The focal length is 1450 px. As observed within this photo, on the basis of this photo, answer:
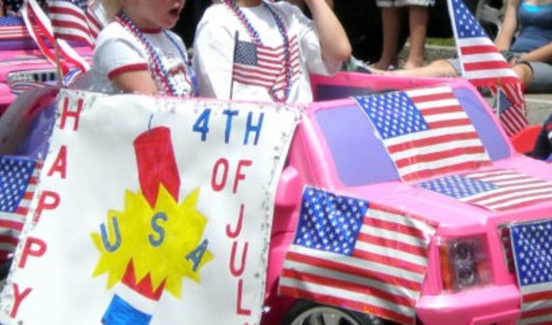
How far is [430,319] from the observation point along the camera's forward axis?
4484mm

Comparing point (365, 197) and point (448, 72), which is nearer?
point (365, 197)

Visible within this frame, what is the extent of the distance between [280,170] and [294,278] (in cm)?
36

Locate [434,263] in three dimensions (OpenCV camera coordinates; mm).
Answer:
(492, 315, 4508)

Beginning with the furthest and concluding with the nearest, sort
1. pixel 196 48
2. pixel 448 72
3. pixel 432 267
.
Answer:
1. pixel 448 72
2. pixel 196 48
3. pixel 432 267

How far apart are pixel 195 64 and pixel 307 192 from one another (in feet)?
3.93

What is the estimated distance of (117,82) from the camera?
532 centimetres

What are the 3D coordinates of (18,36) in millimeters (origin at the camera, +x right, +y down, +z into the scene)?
(-1356, -664, 7605)

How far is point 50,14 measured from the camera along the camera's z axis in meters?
6.50

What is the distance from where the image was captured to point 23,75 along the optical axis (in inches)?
279

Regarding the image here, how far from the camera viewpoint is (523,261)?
15.2ft

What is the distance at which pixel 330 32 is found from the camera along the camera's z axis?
5.81 meters

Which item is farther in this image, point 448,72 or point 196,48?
point 448,72

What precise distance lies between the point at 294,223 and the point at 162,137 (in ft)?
1.89

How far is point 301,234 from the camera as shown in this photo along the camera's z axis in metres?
4.77

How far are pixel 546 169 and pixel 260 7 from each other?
138cm

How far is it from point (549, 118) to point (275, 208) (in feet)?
5.63

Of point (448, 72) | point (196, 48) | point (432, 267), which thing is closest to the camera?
point (432, 267)

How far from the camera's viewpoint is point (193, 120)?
196 inches

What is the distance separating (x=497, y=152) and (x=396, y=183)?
58 centimetres

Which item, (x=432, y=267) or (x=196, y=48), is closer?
(x=432, y=267)

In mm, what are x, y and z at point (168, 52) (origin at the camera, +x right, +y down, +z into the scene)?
(-411, -422, 5523)

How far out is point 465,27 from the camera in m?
5.71
